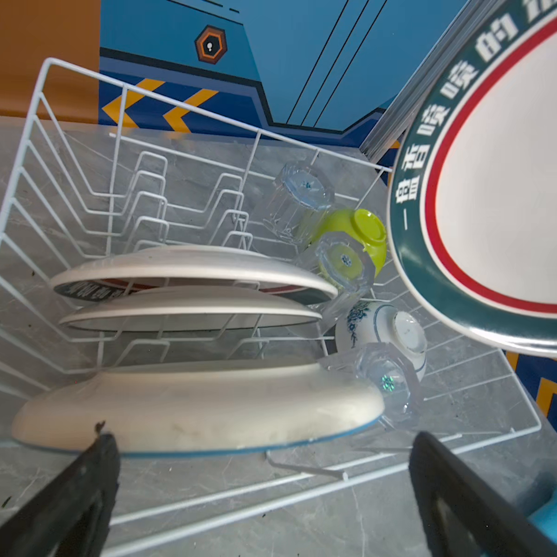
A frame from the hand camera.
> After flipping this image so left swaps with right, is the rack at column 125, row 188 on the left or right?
right
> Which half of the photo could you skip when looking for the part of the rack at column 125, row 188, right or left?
right
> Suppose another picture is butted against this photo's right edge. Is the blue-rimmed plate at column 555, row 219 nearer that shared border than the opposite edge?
yes
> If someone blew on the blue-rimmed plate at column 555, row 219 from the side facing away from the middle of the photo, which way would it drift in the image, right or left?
left
